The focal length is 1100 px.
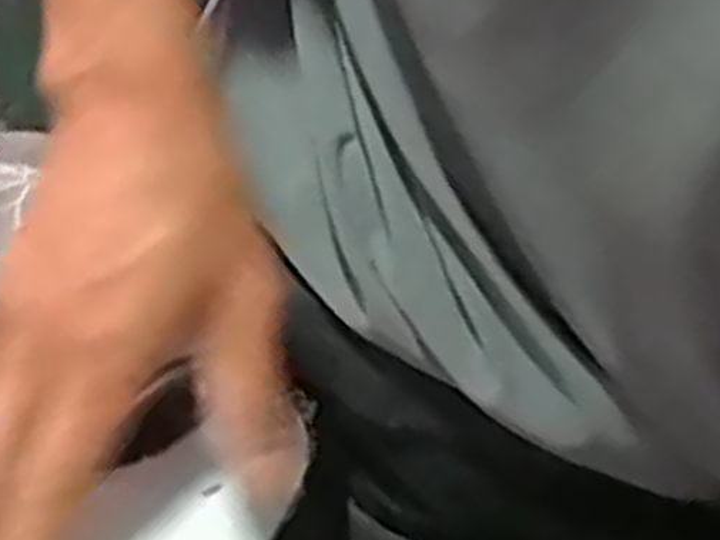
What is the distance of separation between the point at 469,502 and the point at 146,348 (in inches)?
6.28

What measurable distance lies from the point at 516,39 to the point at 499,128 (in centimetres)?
3.2

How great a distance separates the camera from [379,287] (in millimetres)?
393

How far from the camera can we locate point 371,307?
1.290 ft

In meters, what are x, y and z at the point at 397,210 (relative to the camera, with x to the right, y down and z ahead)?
(0.010, -0.020, 0.384)

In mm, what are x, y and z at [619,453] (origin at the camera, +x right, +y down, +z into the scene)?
(80, 60, 401)

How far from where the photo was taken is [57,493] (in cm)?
32.6

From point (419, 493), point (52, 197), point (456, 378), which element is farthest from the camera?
point (419, 493)

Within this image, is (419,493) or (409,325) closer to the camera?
(409,325)

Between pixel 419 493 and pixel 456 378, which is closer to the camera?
pixel 456 378

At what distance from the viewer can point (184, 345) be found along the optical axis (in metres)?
0.35

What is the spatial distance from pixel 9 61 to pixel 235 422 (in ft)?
1.45

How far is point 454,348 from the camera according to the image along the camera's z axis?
0.38m

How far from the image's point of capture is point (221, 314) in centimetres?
35.1

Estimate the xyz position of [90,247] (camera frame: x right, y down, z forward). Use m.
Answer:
(-0.084, -0.007, 0.339)

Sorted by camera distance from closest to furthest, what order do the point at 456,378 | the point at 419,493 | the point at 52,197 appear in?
the point at 52,197, the point at 456,378, the point at 419,493

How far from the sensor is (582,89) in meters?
0.31

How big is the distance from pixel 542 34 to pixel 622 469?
169 millimetres

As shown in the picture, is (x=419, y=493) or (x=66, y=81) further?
(x=419, y=493)

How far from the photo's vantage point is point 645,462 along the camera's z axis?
1.326ft

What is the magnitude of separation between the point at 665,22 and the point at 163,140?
0.14 metres

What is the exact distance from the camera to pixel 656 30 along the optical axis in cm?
28.3

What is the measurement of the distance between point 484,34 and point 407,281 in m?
0.10
